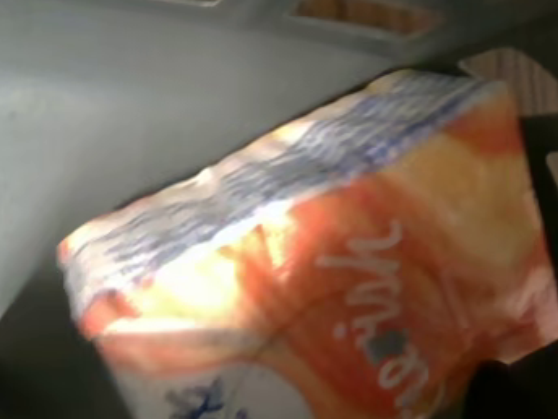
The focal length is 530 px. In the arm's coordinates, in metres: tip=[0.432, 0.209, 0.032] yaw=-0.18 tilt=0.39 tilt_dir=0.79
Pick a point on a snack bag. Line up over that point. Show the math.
Snack bag: at (302, 291)
Spot straight below the gripper: (219, 392)
Error right in the image ≈ 0.009 m
Error up in the image ≈ 0.023 m
Image right, in the arm's axes = (cos(yaw), sin(yaw)) = (cos(-0.18), sin(-0.18)) = (0.984, -0.179)
Image up, in the arm's axes = (-sin(yaw), cos(yaw)) = (0.179, 0.984)
Move = error right · image right + error up · image up = 0.009 · (0.984, -0.179) + 0.023 · (0.179, 0.984) = (0.013, 0.021) m
Target = tip + move = (0.432, 0.209) + (0.013, 0.021) = (0.445, 0.230) m
Distance to move = √(0.013² + 0.021²) = 0.025 m
Lined up before the move (within 0.02 m)? 0.025 ≥ 0.02, so no
